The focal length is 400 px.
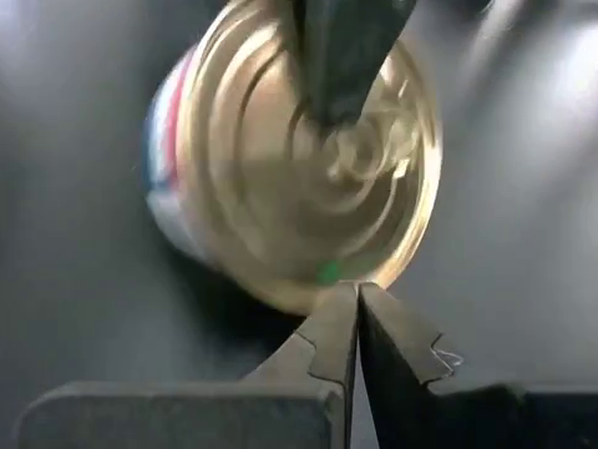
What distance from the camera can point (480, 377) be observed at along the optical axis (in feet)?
0.18

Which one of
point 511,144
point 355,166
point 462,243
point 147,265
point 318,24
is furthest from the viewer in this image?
point 511,144

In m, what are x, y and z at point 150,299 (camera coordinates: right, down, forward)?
(-0.048, 0.024, 0.132)

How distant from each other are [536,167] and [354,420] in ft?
0.54

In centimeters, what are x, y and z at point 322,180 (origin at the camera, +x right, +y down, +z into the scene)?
(0.7, -1.2, 11.3)

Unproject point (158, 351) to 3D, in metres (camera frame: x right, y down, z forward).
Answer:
(-0.042, 0.038, 0.124)

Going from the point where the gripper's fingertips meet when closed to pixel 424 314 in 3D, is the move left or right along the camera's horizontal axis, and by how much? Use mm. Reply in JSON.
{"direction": "right", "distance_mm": 31}

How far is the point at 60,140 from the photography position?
158 mm

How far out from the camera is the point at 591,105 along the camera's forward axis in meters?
0.25

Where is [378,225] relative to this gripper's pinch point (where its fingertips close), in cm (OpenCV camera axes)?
(0.8, -2.0, 1.2)

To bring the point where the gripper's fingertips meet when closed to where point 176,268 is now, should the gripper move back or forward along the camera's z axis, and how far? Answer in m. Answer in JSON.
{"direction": "forward", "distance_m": 0.030}

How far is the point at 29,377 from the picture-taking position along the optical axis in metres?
0.11

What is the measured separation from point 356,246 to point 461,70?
0.580 feet

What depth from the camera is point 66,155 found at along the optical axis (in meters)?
0.15

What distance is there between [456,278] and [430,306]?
19mm

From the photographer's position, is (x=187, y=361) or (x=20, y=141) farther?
(x=20, y=141)

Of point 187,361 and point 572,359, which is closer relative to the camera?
point 187,361

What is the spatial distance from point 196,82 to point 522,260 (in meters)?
0.15

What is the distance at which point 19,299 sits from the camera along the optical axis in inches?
4.90

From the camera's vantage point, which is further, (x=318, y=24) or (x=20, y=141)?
(x=20, y=141)

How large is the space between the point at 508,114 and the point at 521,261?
100mm

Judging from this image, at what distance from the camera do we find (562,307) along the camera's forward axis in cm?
16.2

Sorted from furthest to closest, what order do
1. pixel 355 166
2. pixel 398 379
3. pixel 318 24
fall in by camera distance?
pixel 355 166 → pixel 318 24 → pixel 398 379

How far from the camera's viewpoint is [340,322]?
78 mm

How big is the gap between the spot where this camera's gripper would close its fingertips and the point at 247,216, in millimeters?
37

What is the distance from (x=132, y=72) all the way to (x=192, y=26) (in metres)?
0.05

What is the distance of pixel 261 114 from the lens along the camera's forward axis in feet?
0.36
